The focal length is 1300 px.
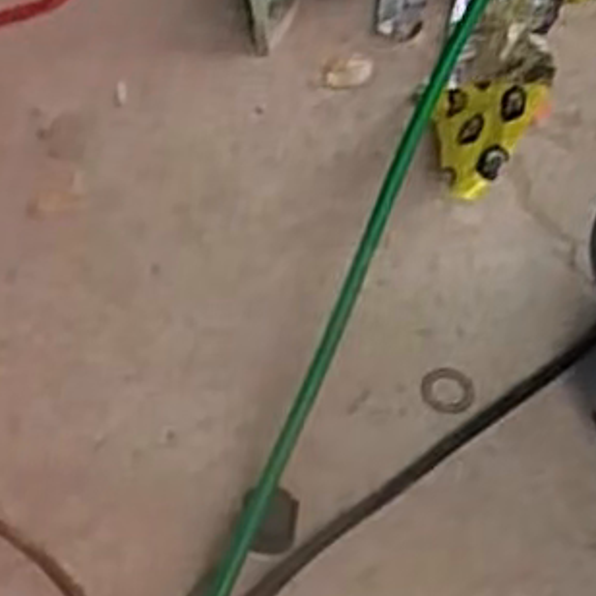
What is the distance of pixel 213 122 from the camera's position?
80.4 cm

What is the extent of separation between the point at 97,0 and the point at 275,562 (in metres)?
0.433

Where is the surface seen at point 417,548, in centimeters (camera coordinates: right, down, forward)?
(5.8, 12.2, 63.7)

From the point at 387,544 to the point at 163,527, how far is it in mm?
110

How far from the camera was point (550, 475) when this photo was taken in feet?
2.203

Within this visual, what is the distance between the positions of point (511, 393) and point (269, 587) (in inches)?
6.93

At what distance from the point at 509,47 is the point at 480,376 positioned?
212 mm

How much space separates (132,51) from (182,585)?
1.240 ft

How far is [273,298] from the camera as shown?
72.3cm

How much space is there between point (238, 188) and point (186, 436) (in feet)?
0.575

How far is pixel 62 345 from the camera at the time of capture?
0.696 m

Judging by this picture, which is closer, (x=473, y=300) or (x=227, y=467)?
(x=227, y=467)

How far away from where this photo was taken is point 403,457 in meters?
0.671

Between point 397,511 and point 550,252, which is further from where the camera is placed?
point 550,252

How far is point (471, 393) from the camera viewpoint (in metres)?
0.703

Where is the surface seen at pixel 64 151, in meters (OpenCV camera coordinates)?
(-0.142, -0.089, 0.787)

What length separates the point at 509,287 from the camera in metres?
0.746

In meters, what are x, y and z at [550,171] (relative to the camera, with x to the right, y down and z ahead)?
(0.153, -0.077, 0.803)

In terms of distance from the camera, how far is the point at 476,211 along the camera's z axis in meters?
0.775

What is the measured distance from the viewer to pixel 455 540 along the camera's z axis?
2.107 ft

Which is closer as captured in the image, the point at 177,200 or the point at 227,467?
the point at 227,467
